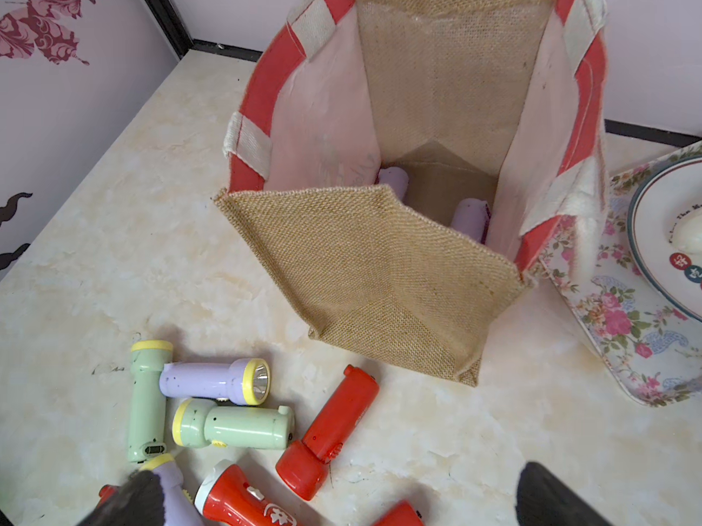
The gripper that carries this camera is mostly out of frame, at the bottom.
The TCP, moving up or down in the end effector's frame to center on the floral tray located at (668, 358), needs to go 126 mm down.
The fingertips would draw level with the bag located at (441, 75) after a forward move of 320 mm.
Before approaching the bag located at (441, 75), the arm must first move 91 mm right and 98 mm up.
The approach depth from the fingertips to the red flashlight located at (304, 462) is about 171 mm.
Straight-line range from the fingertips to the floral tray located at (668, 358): 400 mm.
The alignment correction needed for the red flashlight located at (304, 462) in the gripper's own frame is 35 mm left and 204 mm down.
